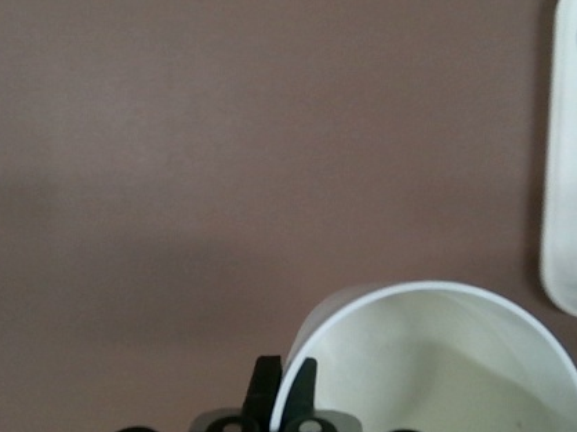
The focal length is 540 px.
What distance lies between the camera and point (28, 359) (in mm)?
403

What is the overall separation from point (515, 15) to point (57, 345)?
388mm

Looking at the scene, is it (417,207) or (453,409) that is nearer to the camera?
(453,409)

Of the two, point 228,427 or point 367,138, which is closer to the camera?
point 228,427

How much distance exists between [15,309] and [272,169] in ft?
0.71

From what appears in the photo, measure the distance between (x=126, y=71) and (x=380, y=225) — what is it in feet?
0.66

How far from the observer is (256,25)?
351 millimetres

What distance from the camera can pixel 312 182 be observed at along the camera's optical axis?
35.7cm

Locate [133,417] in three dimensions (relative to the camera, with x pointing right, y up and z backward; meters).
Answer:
(-0.112, -0.146, -0.396)

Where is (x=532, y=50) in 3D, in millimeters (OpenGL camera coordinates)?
(154, 105, -327)

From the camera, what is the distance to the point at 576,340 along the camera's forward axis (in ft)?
1.13

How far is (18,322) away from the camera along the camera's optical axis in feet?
1.31

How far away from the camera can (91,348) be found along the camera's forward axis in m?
0.39

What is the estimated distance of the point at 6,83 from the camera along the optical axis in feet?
1.25

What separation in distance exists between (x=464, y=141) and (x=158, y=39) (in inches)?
8.45

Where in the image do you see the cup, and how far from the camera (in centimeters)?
(452, 399), 19.3 centimeters

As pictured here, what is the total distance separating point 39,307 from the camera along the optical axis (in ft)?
1.30

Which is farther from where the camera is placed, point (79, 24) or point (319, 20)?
point (79, 24)
